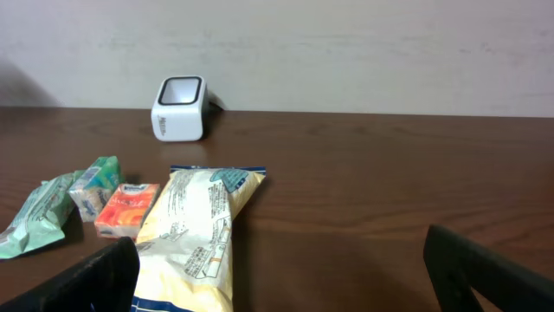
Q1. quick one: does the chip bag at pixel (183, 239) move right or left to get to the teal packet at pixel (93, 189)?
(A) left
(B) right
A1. A

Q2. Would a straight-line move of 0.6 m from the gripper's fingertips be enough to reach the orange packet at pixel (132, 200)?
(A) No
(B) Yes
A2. B

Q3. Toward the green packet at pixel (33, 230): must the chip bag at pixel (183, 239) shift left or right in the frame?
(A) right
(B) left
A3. B

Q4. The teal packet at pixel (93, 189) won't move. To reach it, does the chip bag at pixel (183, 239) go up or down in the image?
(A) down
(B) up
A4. B

